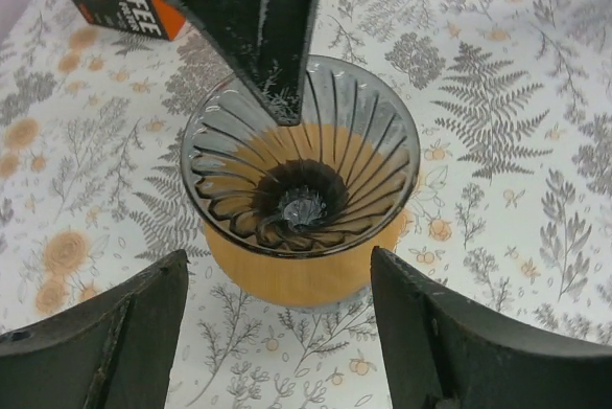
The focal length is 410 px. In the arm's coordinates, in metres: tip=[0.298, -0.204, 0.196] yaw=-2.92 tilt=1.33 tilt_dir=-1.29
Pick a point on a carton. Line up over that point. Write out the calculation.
Carton: pixel (116, 3)
Going straight down, the gripper lands at: (313, 309)
Error right in the picture ~ -0.221 m
Error up in the picture ~ 0.362 m
Picture right, in the arm's axes = (cos(yaw), sin(yaw)) = (cos(-2.92), sin(-2.92)) = (-0.976, -0.220)
Picture up, in the arm's axes = (-sin(yaw), cos(yaw)) = (0.220, -0.976)
Move = error right * picture right + error up * picture up = -0.221 * (-0.976, -0.220) + 0.362 * (0.220, -0.976) = (0.295, -0.305) m
Target = tip + move = (0.298, -0.204) + (0.295, -0.305) = (0.593, -0.509) m
Length of the move = sqrt(0.295**2 + (-0.305)**2) = 0.424 m
Lined up before the move (within 0.02 m)? 0.424 >= 0.02, so no
